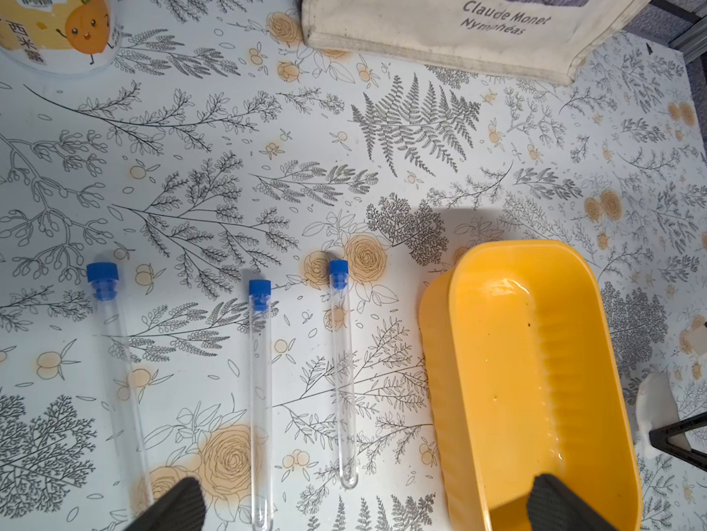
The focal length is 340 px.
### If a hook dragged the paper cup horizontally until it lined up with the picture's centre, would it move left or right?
right

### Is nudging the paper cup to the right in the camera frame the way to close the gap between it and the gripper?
yes

